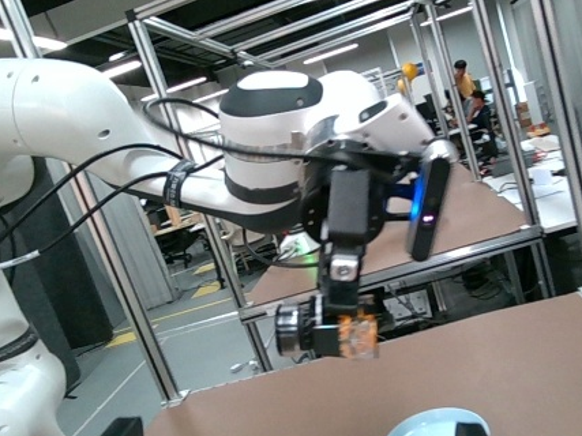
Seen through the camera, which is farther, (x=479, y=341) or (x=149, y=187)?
(x=479, y=341)

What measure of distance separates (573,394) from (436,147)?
65.7 cm

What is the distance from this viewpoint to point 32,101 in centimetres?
56.3

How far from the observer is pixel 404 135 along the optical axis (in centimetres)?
47.0

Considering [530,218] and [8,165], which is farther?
[530,218]

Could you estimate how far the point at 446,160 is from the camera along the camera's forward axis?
0.454 m

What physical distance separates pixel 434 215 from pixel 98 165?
1.204 ft

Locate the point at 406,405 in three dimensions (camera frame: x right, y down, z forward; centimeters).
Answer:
(23.1, 37.4, 102.0)

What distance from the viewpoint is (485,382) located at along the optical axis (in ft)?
3.282

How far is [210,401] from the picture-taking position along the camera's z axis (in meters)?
1.365

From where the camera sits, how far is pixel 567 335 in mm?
1054

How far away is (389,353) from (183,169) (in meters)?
0.856

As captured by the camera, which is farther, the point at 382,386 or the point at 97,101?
the point at 382,386

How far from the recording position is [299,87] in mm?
516

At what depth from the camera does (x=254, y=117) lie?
20.05 inches

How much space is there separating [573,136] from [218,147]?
95.6 centimetres

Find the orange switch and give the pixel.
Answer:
(349, 334)

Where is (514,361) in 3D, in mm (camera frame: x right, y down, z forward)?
(459, 295, 1034)
